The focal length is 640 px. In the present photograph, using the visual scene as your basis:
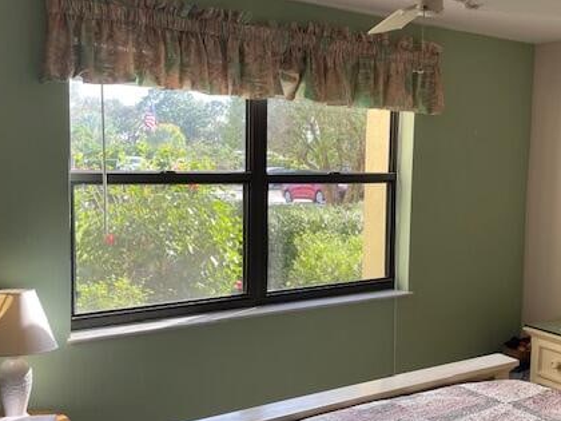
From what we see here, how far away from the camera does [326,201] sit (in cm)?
324

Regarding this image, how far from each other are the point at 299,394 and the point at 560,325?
4.98 feet

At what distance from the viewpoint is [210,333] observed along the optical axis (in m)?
2.82

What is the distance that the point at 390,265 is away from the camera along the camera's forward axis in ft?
11.4

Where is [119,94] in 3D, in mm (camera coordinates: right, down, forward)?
(-648, -470, 2627)

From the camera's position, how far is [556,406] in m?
2.12

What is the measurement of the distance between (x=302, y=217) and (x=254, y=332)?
2.02 feet

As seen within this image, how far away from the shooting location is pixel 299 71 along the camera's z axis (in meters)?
2.89

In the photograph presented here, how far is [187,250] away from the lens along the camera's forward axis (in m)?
2.84

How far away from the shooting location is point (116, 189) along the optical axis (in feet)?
8.65

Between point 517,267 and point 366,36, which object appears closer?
point 366,36

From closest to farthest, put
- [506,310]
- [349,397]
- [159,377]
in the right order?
[349,397]
[159,377]
[506,310]

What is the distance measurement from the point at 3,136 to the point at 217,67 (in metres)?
0.85

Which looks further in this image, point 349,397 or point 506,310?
point 506,310

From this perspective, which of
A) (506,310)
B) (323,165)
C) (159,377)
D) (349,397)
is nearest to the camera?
(349,397)

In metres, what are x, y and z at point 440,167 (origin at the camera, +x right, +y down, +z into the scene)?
(0.88, -0.24, 3.47)

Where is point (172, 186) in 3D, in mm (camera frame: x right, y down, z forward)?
(-457, -103, 2759)

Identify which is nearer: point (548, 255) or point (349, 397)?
point (349, 397)

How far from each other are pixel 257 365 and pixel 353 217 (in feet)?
3.07

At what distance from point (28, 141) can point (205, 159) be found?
2.40ft

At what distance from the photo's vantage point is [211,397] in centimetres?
284

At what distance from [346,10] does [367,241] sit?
1203 millimetres

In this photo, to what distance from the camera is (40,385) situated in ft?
8.08
